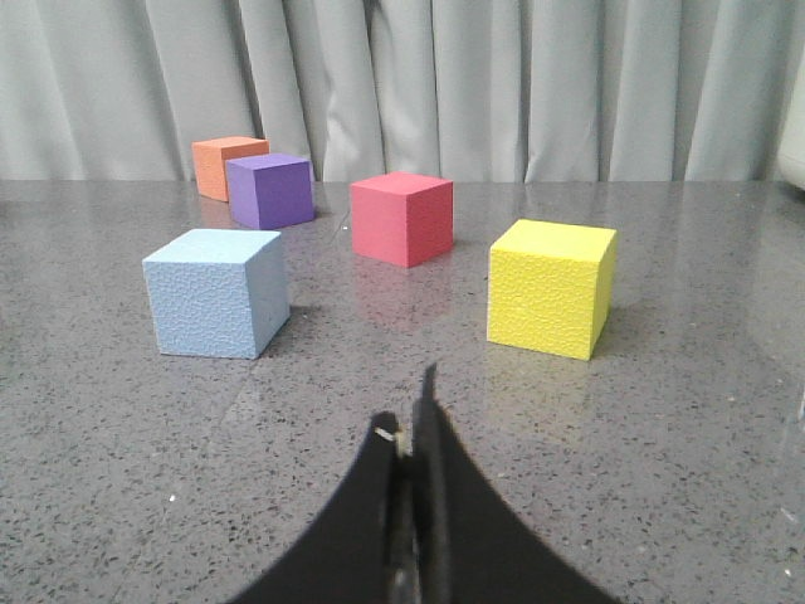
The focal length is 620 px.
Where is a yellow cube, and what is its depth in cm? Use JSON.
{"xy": [551, 269], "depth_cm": 33.5}
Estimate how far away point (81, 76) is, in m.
0.761
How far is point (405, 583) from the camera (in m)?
0.086
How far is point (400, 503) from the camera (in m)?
0.090
